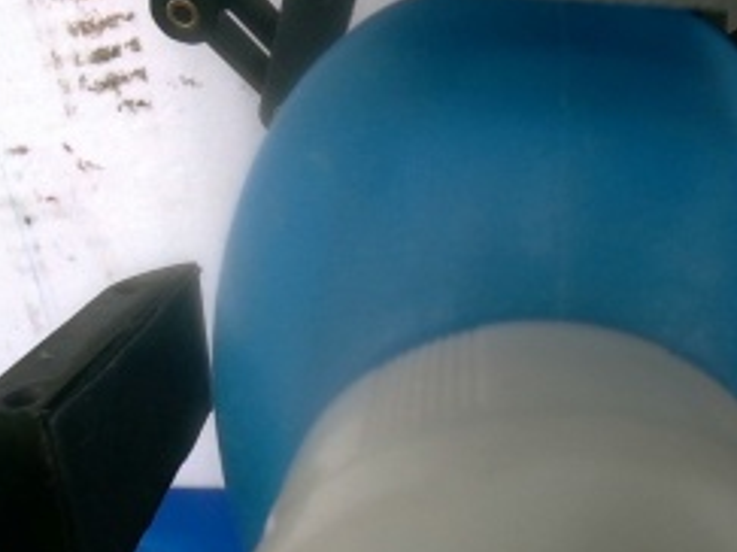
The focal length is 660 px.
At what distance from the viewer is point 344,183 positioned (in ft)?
0.231

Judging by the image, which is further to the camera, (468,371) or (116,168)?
(116,168)

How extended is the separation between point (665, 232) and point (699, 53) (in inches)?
0.77

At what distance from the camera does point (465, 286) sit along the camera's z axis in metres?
0.067

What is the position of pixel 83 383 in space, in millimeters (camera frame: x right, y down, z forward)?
(-31, 12, 74)

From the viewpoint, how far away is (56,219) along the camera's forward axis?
30.6cm

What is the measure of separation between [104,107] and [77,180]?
36 mm

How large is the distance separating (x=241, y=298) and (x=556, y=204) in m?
0.038

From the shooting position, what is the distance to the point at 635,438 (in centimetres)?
5.0

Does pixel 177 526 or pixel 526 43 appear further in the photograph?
pixel 177 526

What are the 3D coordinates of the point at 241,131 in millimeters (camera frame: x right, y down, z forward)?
(-52, -60, 277)

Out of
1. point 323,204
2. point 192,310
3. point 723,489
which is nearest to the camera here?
point 723,489

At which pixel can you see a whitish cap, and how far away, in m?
(559, 517), 0.046 m

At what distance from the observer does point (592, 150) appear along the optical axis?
0.065m

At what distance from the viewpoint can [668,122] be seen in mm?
65

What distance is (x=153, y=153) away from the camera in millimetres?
287

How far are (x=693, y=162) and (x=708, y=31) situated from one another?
0.052 ft

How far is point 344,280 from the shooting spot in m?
0.071
